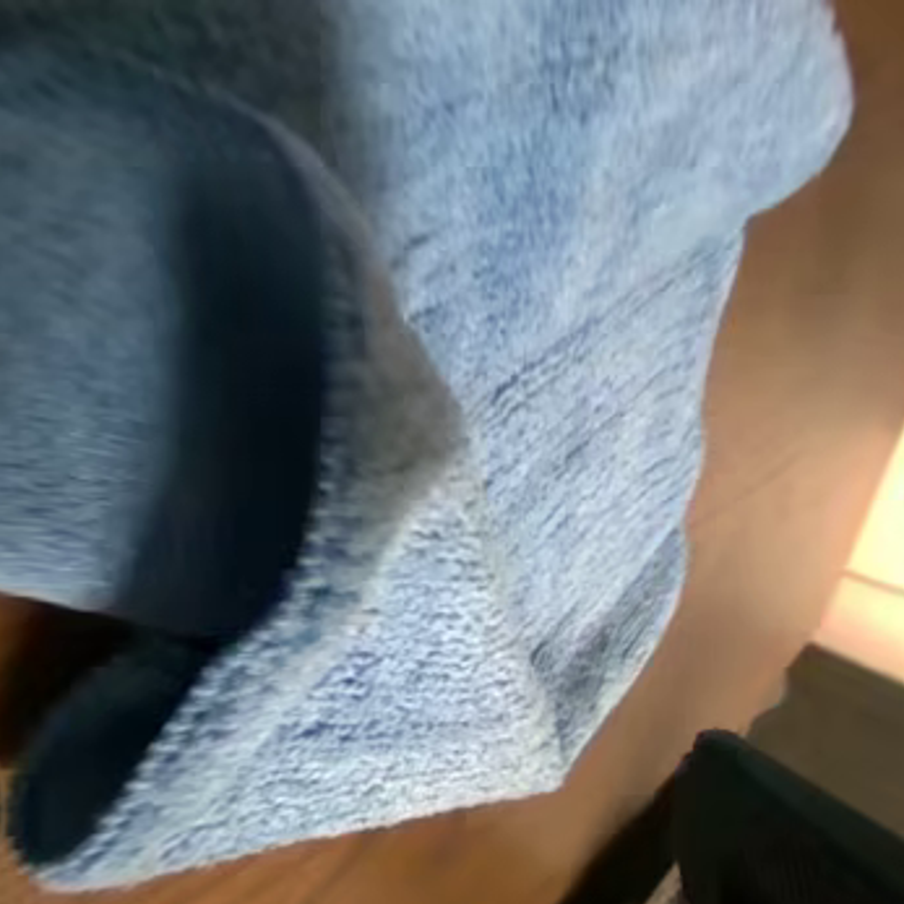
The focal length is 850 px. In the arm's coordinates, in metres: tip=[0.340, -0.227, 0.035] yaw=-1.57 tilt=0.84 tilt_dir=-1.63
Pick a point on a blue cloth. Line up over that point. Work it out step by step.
Blue cloth: pixel (168, 313)
Where the gripper would land: (220, 699)
Gap right in the image: about 0.008 m, after correcting for the viewing angle (in raw pixels, the point is left of the landing spot)
Gap up in the image: about 0.044 m
Image right, in the arm's axes = (cos(yaw), sin(yaw)) = (cos(-1.57), sin(-1.57)) = (0.001, -1.000)
Image up, in the arm's axes = (-sin(yaw), cos(yaw)) = (1.000, 0.001)
Move = gap right * image right + gap up * image up = 0.008 * (0.001, -1.000) + 0.044 * (1.000, 0.001) = (0.044, -0.008) m
New position = tip + move = (0.340, -0.227) + (0.044, -0.008) = (0.384, -0.235) m
Length of the move = sqrt(0.044^2 + (-0.008)^2) = 0.045 m
Lined up to begin with (within 0.02 m)? 0.045 >= 0.02, so no
